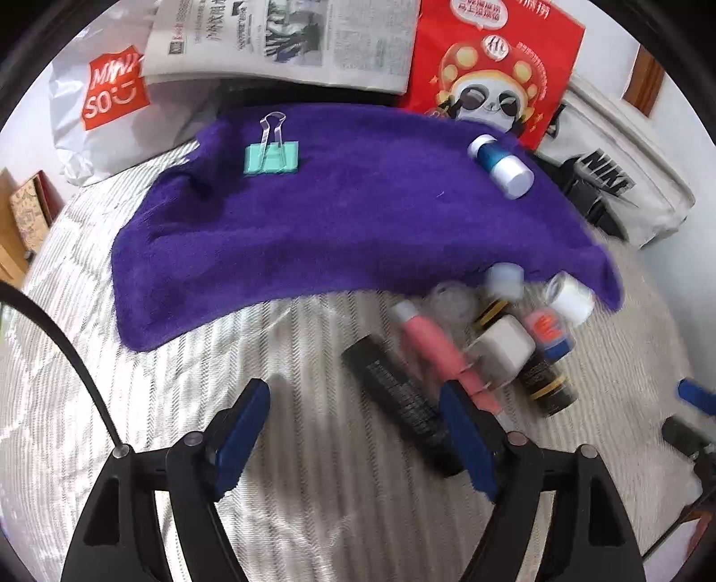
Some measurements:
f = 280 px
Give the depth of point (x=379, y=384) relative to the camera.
It's 11.6 cm away.
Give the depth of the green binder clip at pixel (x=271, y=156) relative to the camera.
It's 19.3 cm away.
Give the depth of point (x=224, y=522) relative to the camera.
It's 8.5 cm away.
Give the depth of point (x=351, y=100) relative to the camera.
It's 24.4 cm away.
